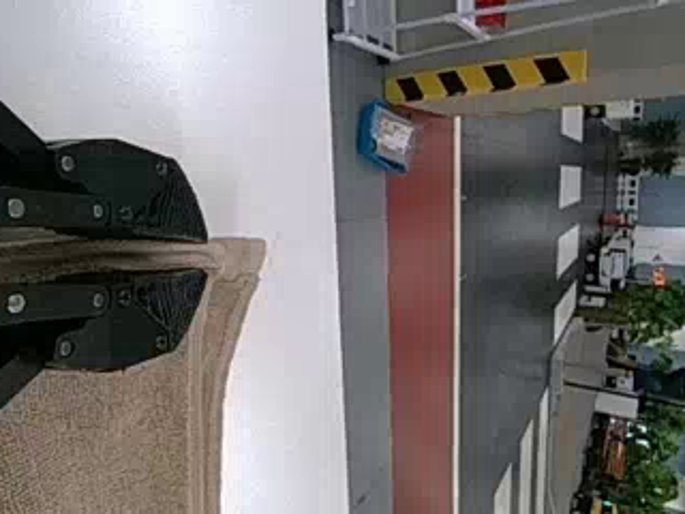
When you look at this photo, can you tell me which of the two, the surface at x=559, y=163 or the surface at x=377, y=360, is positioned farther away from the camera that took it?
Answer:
The surface at x=559, y=163.
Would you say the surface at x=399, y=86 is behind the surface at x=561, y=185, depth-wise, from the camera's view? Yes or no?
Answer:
No.
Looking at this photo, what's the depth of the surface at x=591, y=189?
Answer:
8.76 m.
